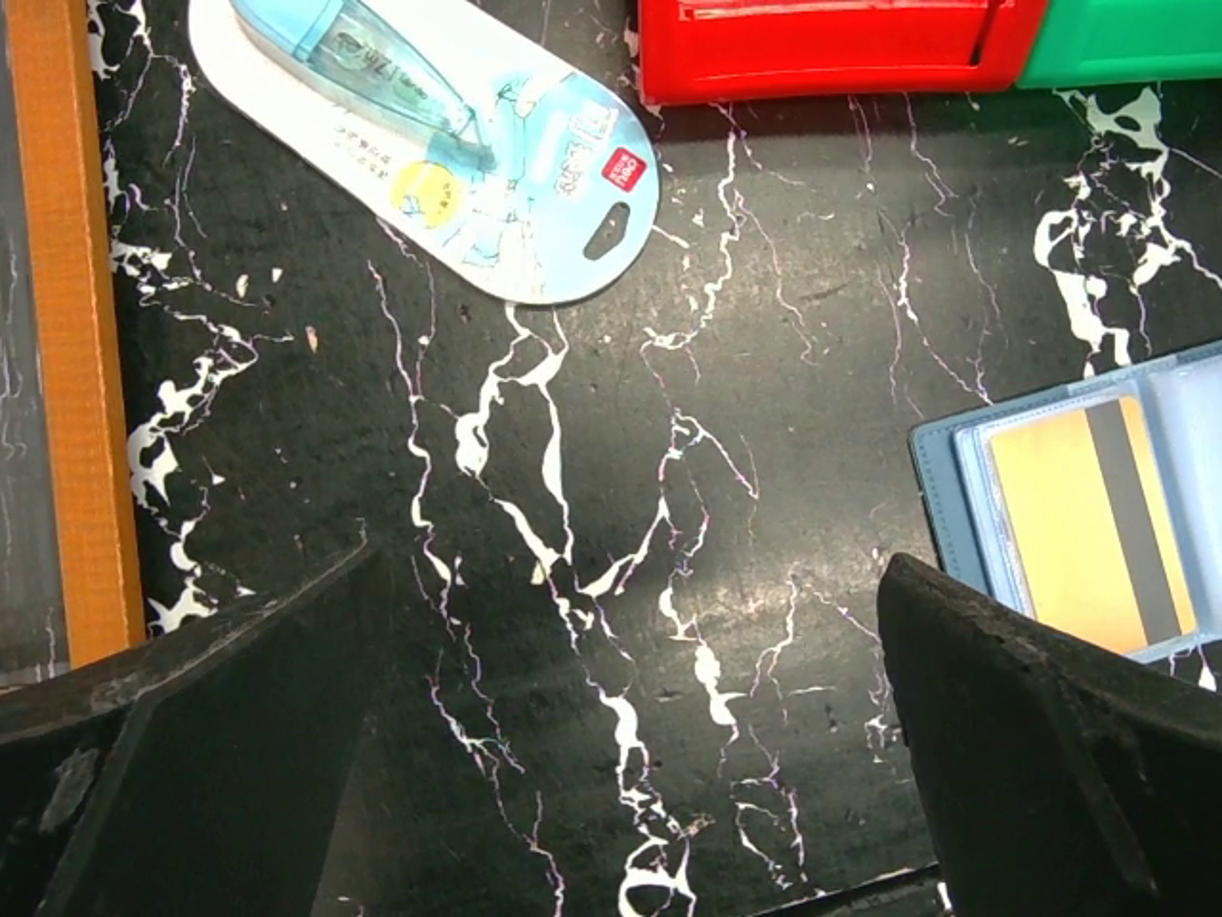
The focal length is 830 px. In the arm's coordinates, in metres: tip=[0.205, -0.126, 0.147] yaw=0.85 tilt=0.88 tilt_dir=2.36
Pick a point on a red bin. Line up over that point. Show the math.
Red bin: pixel (726, 48)
Where the gripper would land: (605, 519)
Error right in the image ~ 0.035 m
Error up in the image ~ 0.141 m
Image right, in the arm's axes = (cos(yaw), sin(yaw)) = (cos(0.85), sin(0.85)) = (0.660, 0.751)
Image up, in the arm's axes = (-sin(yaw), cos(yaw)) = (-0.751, 0.660)
Move = error right * image right + error up * image up = 0.035 * (0.660, 0.751) + 0.141 * (-0.751, 0.660) = (-0.083, 0.119) m
New position = tip + move = (0.205, -0.126) + (-0.083, 0.119) = (0.122, -0.007) m
Length of the move = sqrt((-0.083)**2 + 0.119**2) = 0.145 m
Lined up before the move (within 0.02 m)? 0.145 >= 0.02, so no
